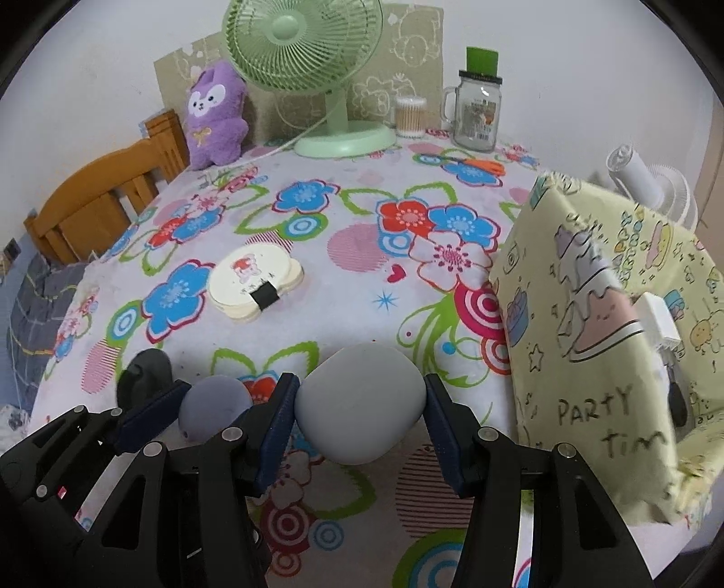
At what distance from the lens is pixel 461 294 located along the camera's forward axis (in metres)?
0.19

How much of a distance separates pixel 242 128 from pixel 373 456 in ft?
1.74

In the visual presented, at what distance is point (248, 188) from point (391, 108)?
33.6 cm

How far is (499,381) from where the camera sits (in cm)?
14.7

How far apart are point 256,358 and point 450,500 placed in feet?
0.46

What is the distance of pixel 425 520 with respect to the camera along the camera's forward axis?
10.4cm

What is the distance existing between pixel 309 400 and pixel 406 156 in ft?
1.23

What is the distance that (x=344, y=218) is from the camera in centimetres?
25.9

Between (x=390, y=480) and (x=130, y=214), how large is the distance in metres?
0.90

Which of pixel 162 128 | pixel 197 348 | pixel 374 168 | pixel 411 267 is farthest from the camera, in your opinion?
pixel 162 128

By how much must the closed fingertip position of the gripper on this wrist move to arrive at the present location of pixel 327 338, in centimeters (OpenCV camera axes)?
(-2.2, -1.9, 4.6)

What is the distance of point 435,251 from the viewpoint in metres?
0.22

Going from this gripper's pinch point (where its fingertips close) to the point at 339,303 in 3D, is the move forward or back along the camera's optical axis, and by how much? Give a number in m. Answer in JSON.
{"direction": "forward", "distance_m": 0.063}

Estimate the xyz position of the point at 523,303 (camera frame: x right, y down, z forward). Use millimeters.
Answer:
(87, -4, 131)

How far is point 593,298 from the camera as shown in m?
0.07

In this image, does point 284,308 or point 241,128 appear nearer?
point 284,308

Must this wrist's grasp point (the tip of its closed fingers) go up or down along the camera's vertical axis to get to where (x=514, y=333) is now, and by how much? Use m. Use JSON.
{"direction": "up", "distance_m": 0.023}

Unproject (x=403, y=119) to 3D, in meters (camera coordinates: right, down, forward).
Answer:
(0.077, -0.335, 0.402)

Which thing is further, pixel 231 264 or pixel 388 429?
pixel 231 264

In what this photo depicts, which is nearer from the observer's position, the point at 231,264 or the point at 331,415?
the point at 331,415

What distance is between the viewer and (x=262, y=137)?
48.2 centimetres

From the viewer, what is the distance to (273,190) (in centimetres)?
31.5

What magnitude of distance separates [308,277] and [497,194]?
0.24m

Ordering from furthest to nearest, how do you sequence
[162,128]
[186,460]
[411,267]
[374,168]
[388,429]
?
1. [162,128]
2. [374,168]
3. [411,267]
4. [388,429]
5. [186,460]

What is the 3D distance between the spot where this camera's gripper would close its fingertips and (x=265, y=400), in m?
0.06

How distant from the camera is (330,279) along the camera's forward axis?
8.16 inches

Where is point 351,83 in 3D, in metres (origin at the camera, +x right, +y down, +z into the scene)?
(-0.015, -0.434, 0.403)
